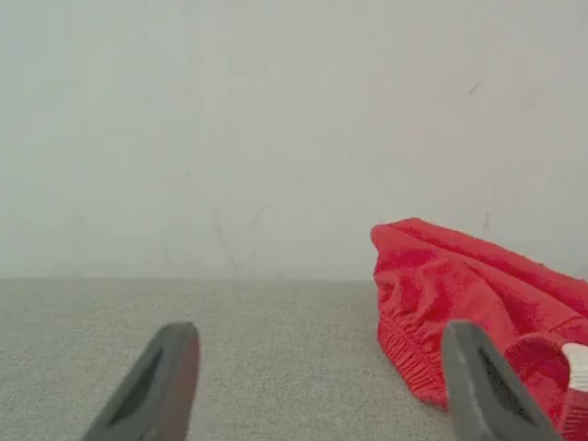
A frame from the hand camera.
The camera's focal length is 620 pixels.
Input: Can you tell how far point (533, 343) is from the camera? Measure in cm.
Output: 26.5 cm
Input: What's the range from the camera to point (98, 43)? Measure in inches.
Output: 21.8 in
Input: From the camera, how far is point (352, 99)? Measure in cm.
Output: 56.0 cm
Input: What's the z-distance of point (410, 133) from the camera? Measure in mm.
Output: 570 mm
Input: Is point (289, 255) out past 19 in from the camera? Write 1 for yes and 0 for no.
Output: 1
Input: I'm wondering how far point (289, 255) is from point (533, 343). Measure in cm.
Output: 38.4 cm
